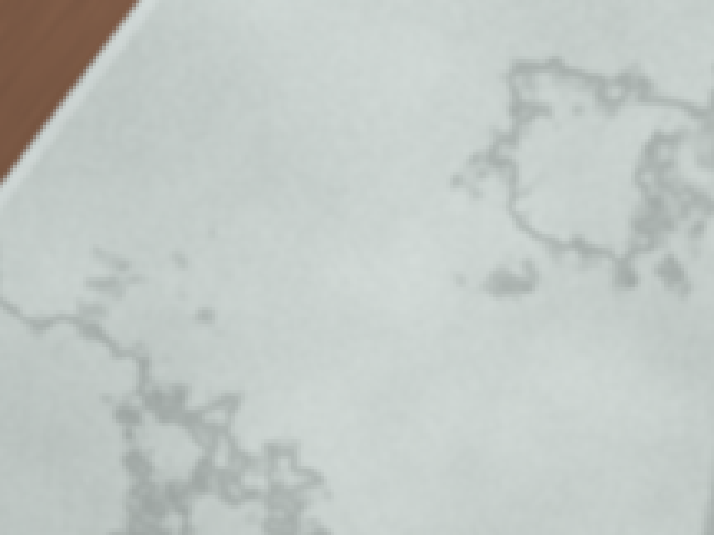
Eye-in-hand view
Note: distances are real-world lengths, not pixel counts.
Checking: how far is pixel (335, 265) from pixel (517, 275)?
approximately 2.1 centimetres
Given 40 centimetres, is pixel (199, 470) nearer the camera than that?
yes
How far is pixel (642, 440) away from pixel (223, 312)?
approximately 5.2 centimetres
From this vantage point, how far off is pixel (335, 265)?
approximately 16.5 centimetres
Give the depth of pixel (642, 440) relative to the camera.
approximately 16.5 centimetres
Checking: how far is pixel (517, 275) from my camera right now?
approximately 16.2 centimetres
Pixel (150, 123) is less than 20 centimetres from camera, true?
yes
